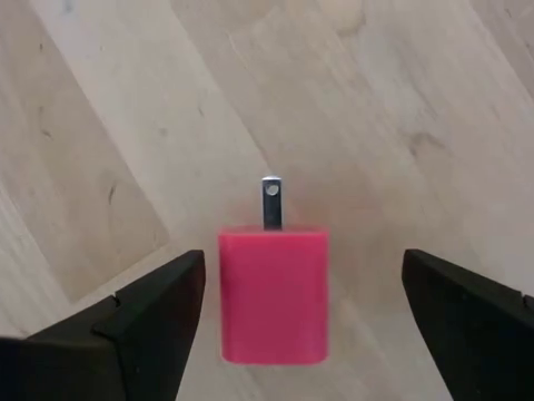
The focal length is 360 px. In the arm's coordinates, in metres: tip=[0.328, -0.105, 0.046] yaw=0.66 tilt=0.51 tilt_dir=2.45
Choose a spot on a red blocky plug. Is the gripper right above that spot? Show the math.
Red blocky plug: at (275, 294)
Going straight down, the gripper lands at: (303, 262)
Error right in the image ≈ -0.008 m
Error up in the image ≈ -0.008 m
Image right, in the arm's axes = (cos(yaw), sin(yaw)) = (cos(0.66), sin(0.66)) = (0.790, 0.613)
Image up, in the arm's axes = (-sin(yaw), cos(yaw)) = (-0.613, 0.790)
Move = error right · image right + error up · image up = -0.008 · (0.790, 0.613) + (-0.008) · (-0.613, 0.790) = (-0.001, -0.011) m
New position = tip + move = (0.328, -0.105) + (-0.001, -0.011) = (0.327, -0.116) m
Distance to move = √((-0.001)² + (-0.011)²) = 0.011 m
Lined up (within 0.02 m)? 0.011 < 0.02, so yes
